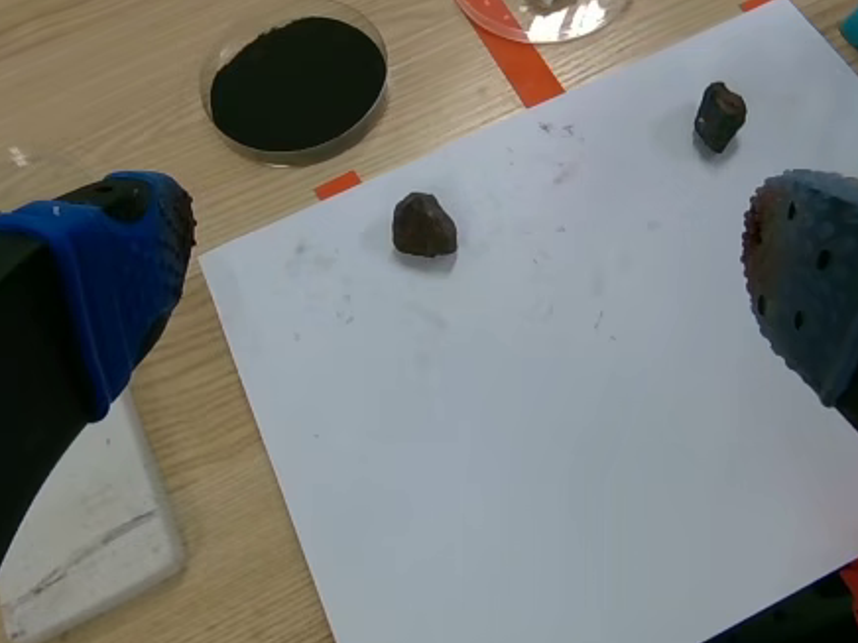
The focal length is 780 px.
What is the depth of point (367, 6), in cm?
38.6
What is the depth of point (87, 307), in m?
0.09
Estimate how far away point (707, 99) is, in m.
0.32
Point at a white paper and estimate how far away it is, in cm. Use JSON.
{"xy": [553, 417], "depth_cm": 28.8}
